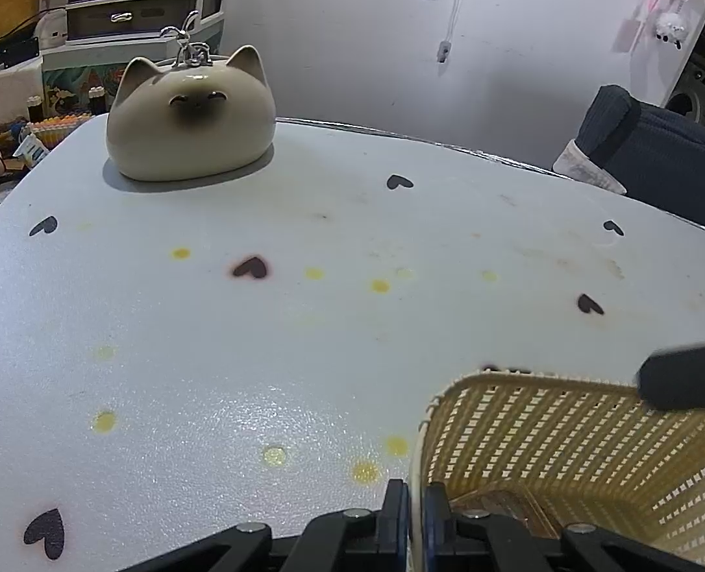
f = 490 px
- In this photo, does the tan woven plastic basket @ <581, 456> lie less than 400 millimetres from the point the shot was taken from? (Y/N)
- Y
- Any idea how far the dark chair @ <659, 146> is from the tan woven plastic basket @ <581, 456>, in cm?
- 72.5 centimetres
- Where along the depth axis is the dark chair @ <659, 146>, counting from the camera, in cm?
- 70.6 centimetres
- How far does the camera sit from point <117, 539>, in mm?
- 209 millimetres
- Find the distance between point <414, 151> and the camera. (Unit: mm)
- 559 millimetres
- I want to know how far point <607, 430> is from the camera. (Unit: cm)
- 21.1 centimetres
